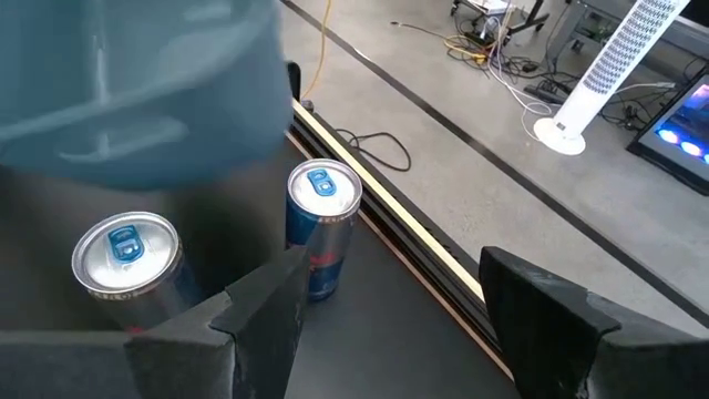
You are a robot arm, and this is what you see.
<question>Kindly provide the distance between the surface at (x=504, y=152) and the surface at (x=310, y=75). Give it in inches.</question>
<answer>About 45.1 inches, straight-line.</answer>
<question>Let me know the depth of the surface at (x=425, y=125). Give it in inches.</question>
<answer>Its depth is about 75.6 inches.</answer>
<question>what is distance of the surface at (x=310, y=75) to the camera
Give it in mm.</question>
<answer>It's roughly 2025 millimetres from the lens.</answer>
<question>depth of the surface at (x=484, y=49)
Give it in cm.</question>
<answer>I'd estimate 257.1 centimetres.</answer>
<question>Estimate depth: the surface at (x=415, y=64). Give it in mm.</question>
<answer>It's about 2311 millimetres away.</answer>
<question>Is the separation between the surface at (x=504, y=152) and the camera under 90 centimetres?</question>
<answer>No</answer>
